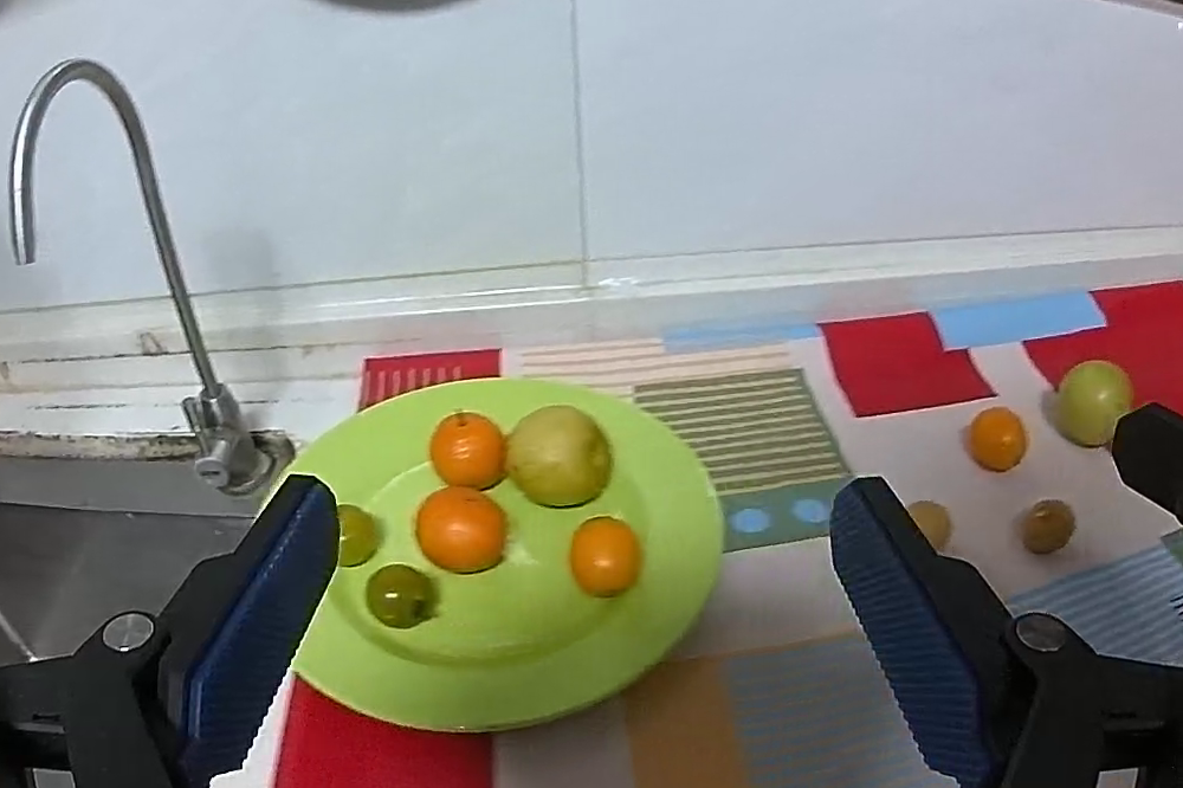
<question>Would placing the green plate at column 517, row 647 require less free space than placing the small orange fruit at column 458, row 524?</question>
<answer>no</answer>
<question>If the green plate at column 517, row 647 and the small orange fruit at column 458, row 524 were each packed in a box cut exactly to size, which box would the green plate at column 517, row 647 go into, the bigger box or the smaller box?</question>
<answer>the bigger box</answer>
